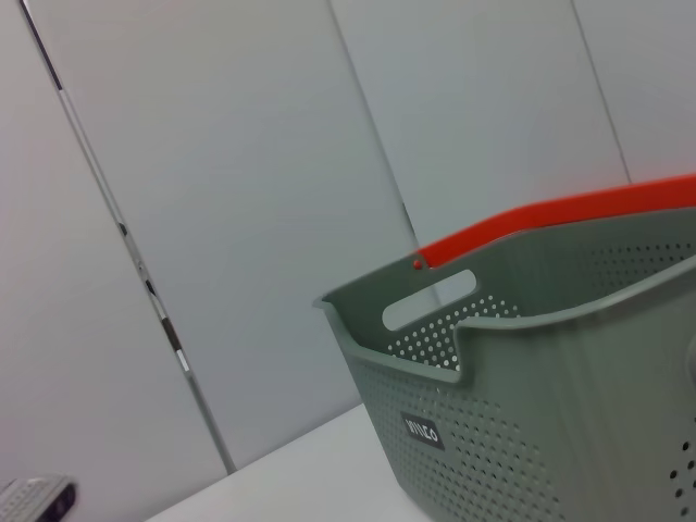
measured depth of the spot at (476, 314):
672 mm.
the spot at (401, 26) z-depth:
781 mm.
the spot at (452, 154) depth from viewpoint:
787 mm.
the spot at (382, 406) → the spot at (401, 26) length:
471 mm.
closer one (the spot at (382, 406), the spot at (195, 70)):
The spot at (382, 406).
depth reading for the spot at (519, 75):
655 mm.
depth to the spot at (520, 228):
672 mm.
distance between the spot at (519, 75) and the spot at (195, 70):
402 mm.
